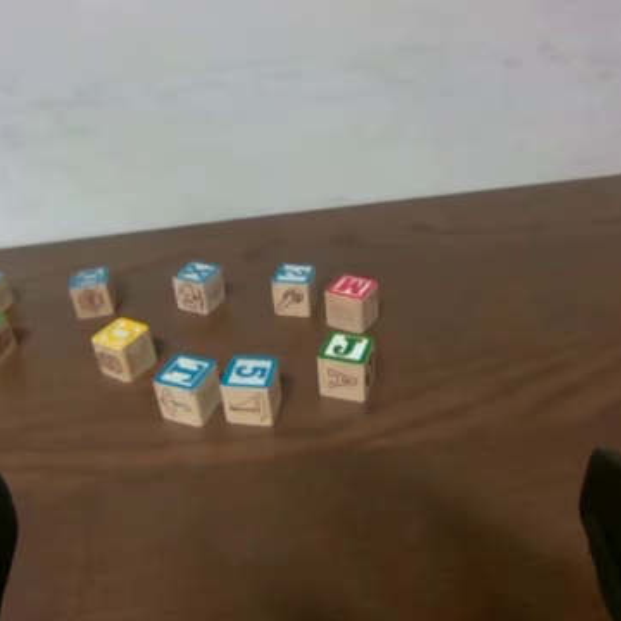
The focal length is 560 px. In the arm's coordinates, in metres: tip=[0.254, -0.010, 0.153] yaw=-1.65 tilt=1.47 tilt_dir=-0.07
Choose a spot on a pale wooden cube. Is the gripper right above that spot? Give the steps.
Pale wooden cube: pixel (354, 292)
Spot straight below the gripper: below the image
Offset right in the image ≈ 0.039 m
Offset up in the image ≈ 0.292 m
Image right, in the arm's axes = (cos(yaw), sin(yaw)) = (cos(-1.65), sin(-1.65)) = (-0.079, -0.997)
Image up, in the arm's axes = (-sin(yaw), cos(yaw)) = (0.997, -0.079)
Move = offset right × image right + offset up × image up = 0.039 × (-0.079, -0.997) + 0.292 × (0.997, -0.079) = (0.288, -0.062) m
Goal = tip + move = (0.254, -0.010) + (0.288, -0.062) = (0.542, -0.072) m
Length of the move = √(0.288² + (-0.062)²) = 0.295 m
Lined up (within 0.02 m)? 0.295 ≥ 0.02, so no
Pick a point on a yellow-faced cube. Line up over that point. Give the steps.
Yellow-faced cube: pixel (125, 354)
Spot straight below the gripper: below the image
Offset right in the image ≈ -0.120 m
Offset up in the image ≈ 0.245 m
Image right, in the arm's axes = (cos(yaw), sin(yaw)) = (cos(-1.65), sin(-1.65)) = (-0.079, -0.997)
Image up, in the arm's axes = (-sin(yaw), cos(yaw)) = (0.997, -0.079)
Move = offset right × image right + offset up × image up = -0.120 × (-0.079, -0.997) + 0.245 × (0.997, -0.079) = (0.254, 0.100) m
Goal = tip + move = (0.254, -0.010) + (0.254, 0.100) = (0.508, 0.090) m
Length of the move = √(0.254² + 0.100²) = 0.273 m
Already lined up (within 0.02 m)? 0.273 ≥ 0.02, so no
